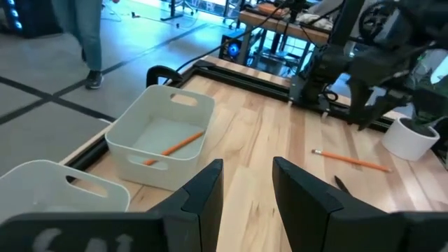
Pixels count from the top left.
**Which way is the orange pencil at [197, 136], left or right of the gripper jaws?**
Left.

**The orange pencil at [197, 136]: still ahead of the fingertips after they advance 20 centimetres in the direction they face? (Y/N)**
Y.

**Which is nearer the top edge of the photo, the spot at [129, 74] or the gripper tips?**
The spot at [129, 74].

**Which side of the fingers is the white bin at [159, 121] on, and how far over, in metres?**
Left 0.158 metres.

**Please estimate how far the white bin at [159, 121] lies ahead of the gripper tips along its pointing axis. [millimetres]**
375 millimetres.

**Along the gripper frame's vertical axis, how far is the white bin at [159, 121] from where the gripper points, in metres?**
Down 0.100 metres.

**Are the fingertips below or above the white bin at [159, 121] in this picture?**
Below.

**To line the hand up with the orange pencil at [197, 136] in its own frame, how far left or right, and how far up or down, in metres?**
Left 0.072 metres, down 0.121 metres.

